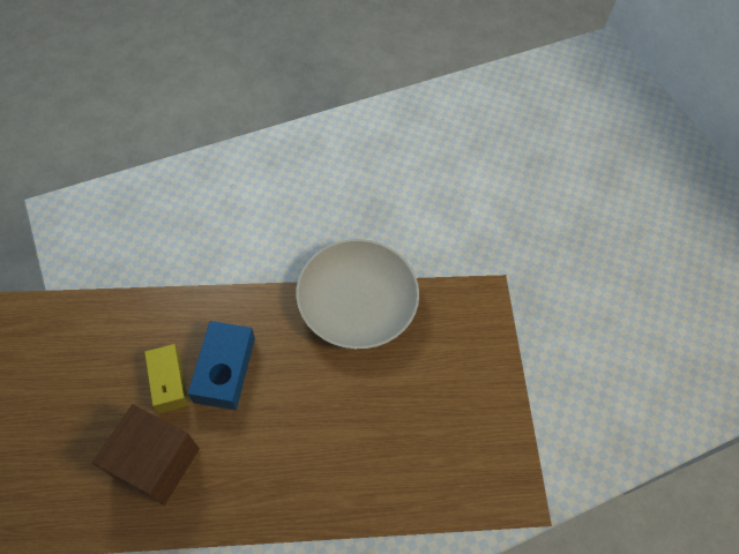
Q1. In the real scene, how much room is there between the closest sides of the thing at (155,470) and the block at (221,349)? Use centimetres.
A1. 4

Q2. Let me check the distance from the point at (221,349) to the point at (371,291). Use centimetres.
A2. 19

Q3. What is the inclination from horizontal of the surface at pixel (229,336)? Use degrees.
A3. 0

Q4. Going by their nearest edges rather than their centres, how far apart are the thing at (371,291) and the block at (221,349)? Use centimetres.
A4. 6

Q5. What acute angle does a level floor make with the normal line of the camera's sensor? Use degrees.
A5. 62

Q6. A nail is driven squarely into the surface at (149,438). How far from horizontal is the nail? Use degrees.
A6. 90

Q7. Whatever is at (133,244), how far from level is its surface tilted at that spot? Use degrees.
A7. 0

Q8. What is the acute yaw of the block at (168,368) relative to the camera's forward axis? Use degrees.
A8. 21

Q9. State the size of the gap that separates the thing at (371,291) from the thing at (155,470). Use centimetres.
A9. 17

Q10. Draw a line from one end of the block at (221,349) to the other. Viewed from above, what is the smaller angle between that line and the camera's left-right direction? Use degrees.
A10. 81

